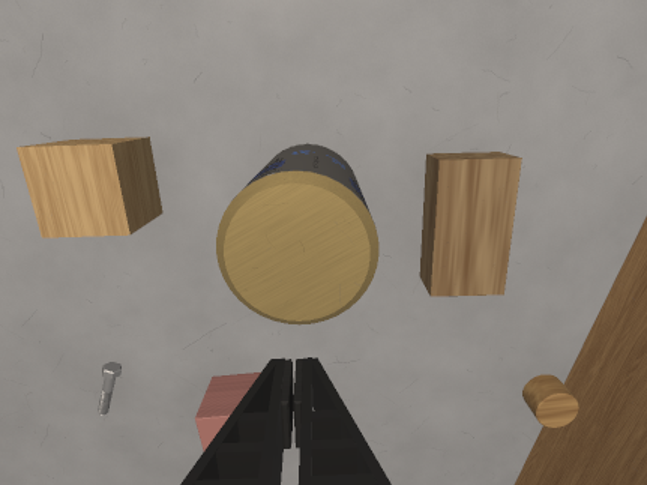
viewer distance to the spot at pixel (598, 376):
137.7 cm
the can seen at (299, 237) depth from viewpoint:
16.1 cm
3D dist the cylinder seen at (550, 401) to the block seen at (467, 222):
16.3 cm
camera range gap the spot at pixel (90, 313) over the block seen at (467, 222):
5.8 cm
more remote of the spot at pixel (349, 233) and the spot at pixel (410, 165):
The spot at pixel (410, 165)
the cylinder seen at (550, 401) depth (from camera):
30.3 cm
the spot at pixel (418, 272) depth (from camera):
29.7 cm
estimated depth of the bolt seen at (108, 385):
31.7 cm
